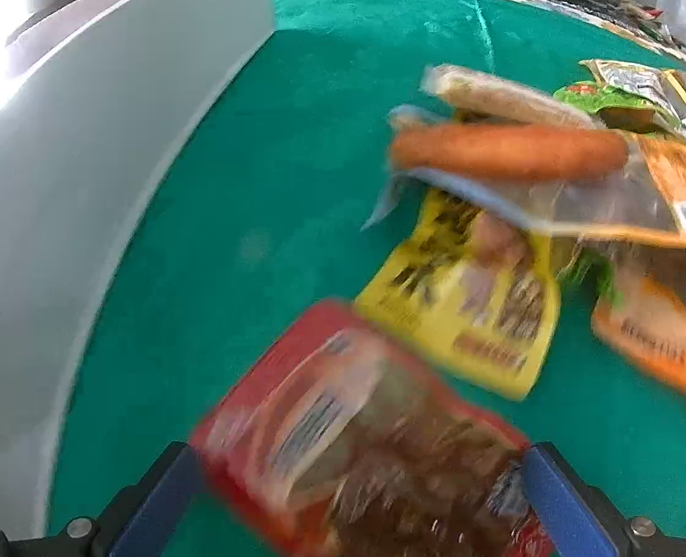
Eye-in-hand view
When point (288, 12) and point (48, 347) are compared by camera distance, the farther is point (288, 12).
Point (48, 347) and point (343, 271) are 12.3 cm apart.
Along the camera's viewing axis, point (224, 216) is 17.0 cm out.
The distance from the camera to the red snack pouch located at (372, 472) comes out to 9.5 cm.
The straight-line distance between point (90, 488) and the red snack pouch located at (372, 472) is 11.3 cm.
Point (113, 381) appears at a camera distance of 13.2 cm.
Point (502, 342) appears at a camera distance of 12.2 cm.
